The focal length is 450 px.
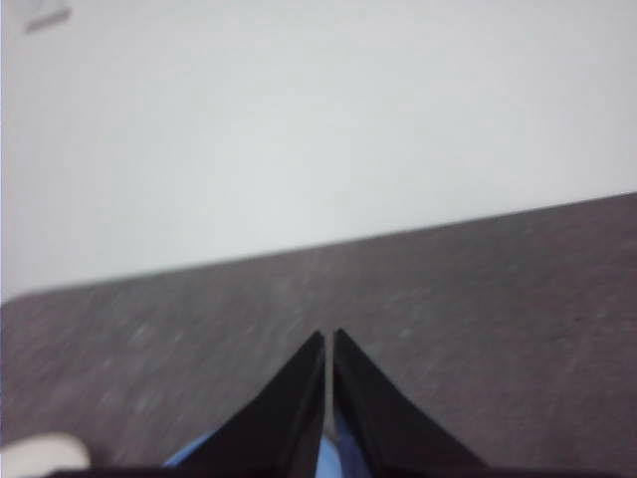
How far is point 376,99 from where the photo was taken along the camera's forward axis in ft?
2.26

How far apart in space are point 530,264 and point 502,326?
13.5cm

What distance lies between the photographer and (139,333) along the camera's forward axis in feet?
2.25

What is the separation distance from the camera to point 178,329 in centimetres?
67.2

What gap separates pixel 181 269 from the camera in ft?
2.85

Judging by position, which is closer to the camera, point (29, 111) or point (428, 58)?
point (428, 58)

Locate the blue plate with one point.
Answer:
[333, 449]

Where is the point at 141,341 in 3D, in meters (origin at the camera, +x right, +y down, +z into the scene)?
(-0.273, 0.153, 0.668)

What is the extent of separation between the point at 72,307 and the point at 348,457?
88.3 cm

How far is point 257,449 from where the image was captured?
0.231 feet

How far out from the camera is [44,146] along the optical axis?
793mm

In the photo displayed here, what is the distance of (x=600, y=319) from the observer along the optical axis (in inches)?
18.93

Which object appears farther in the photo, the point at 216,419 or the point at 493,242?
the point at 493,242

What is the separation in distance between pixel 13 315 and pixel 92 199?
0.933ft

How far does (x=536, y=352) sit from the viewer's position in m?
0.46

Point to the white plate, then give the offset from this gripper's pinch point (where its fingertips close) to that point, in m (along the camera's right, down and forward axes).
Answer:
(40, 457), offset (-0.304, 0.204, 0.351)

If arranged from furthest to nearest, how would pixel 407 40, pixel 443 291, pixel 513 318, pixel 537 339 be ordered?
pixel 407 40 → pixel 443 291 → pixel 513 318 → pixel 537 339

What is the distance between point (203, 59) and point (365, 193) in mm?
331

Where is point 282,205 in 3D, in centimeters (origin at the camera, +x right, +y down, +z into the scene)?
(-7.8, -5.6, 78.4)
